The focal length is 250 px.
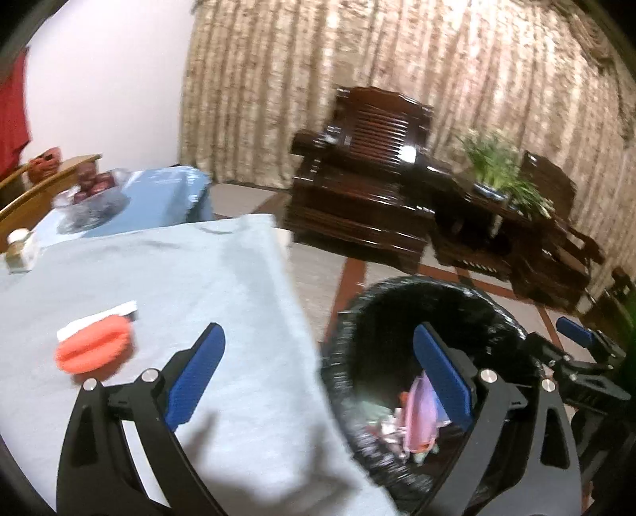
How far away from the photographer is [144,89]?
1.254 m

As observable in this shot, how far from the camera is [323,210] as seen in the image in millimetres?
1274

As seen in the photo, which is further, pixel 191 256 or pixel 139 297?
pixel 191 256

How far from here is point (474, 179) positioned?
1.326 m

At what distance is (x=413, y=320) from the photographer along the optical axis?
38.1 centimetres

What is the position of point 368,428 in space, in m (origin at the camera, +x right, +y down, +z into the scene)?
(0.043, 0.149, 0.177)

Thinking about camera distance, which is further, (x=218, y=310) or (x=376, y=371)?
(x=376, y=371)

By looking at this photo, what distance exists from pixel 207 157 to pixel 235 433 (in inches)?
96.47

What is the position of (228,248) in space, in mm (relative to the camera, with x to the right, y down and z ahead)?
(-155, -21, 395)

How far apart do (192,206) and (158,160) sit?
5.388ft

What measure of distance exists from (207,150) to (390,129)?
1685 mm

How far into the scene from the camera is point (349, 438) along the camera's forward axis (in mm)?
170

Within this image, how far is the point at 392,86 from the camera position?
4.717 ft

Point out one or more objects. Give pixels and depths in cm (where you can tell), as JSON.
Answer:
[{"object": "small jar", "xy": [20, 246]}, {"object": "light blue tablecloth", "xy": [199, 278], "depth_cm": 33.7}, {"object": "white paper", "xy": [99, 316]}]

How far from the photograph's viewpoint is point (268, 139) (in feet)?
6.301

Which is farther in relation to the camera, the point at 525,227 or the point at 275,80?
the point at 275,80

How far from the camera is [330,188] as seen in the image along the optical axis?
1.216 m

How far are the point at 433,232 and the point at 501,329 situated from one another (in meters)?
1.513
